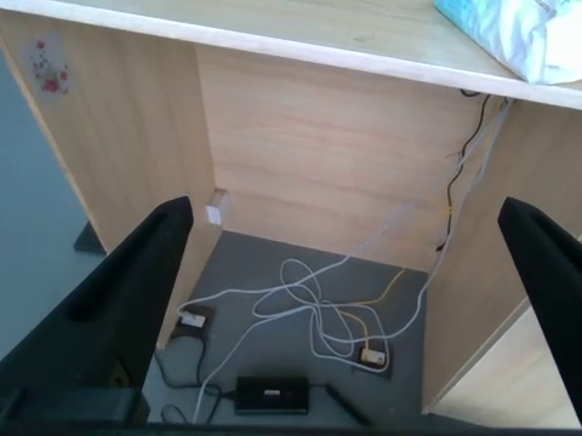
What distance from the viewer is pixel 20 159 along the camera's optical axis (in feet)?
5.184

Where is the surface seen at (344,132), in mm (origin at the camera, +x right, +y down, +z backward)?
(133, -206, -962)

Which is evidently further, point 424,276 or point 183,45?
point 424,276

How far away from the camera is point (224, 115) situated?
100.7cm

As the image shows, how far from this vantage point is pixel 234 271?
1.261 metres

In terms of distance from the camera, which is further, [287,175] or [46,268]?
[46,268]

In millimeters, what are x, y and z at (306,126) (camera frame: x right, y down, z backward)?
(40, -222, -976)

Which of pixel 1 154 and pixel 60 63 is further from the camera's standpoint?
pixel 1 154

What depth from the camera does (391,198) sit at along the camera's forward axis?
106.9cm

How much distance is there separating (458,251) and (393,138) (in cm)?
32.0

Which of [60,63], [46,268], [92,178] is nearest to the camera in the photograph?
[60,63]

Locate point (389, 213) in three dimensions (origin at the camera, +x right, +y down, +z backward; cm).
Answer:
(28.0, -1.2, -111.0)

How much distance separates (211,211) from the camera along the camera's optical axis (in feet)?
3.831

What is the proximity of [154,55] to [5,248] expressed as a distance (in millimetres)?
963

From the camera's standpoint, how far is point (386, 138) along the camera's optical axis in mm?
942

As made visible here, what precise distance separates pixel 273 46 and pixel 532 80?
0.236 metres

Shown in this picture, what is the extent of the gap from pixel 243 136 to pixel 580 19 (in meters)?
0.818

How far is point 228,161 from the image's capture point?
111.8 centimetres

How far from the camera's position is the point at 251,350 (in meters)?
1.111

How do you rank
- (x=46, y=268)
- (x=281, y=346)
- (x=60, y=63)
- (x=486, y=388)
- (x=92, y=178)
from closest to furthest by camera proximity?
(x=60, y=63) < (x=92, y=178) < (x=486, y=388) < (x=281, y=346) < (x=46, y=268)

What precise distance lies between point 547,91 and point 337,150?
26.53 inches

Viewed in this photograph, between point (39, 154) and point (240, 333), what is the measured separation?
1.091 metres

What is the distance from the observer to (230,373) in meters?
1.075
